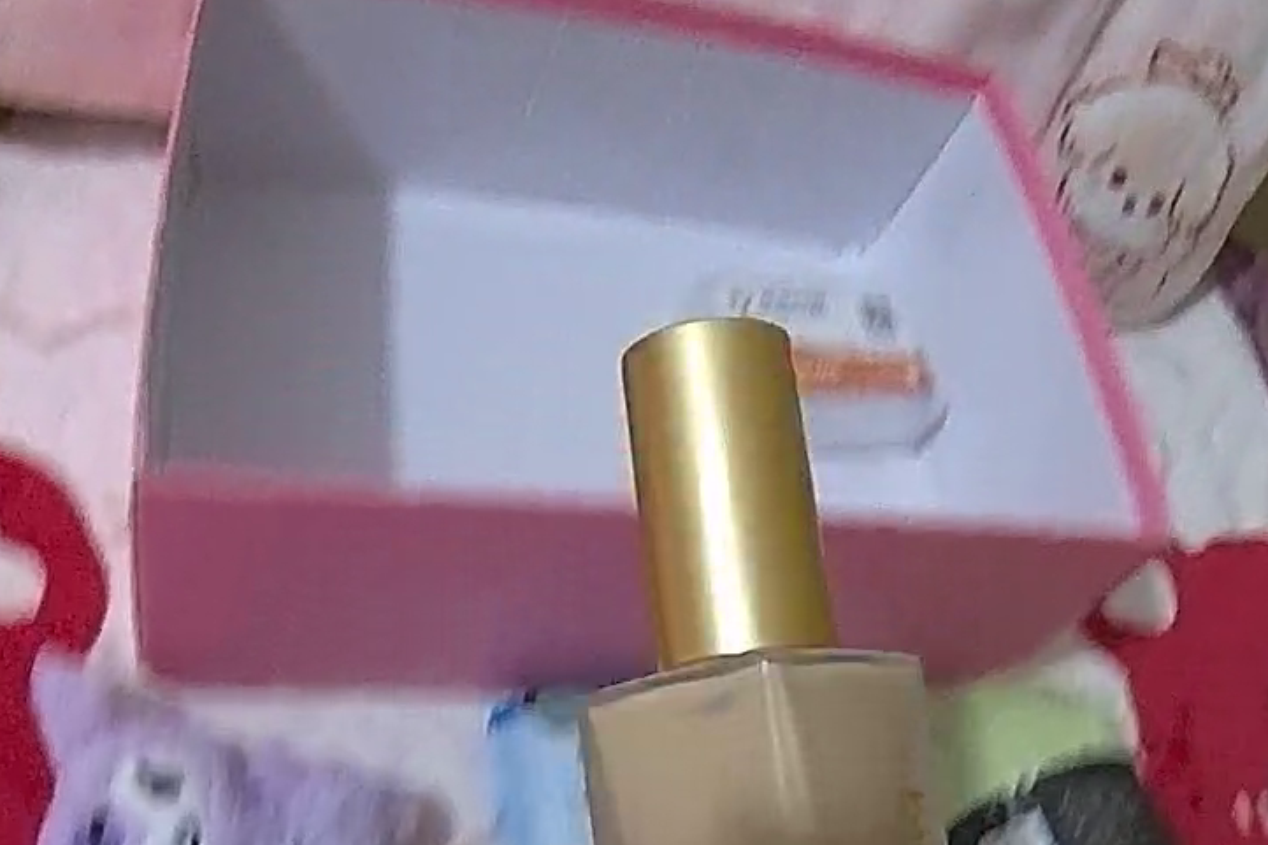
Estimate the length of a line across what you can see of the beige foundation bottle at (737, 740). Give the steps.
True span ≈ 3.9 cm
Edges: (585, 757), (927, 721)
Span in pixels = √((927 − 585)² + (757 − 721)²) = 344 px
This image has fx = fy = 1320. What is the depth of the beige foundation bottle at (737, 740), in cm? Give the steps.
Depth = focal length × true span ÷ span in pixels = 1320 × 3.9 ÷ 344 = 15.0 cm
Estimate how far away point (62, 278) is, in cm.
39.3
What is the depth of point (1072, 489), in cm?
42.7
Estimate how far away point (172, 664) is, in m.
0.334
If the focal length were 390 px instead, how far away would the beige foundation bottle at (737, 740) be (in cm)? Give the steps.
Depth = focal length × true span ÷ span in pixels = 390 × 3.9 ÷ 344 = 4.4 cm
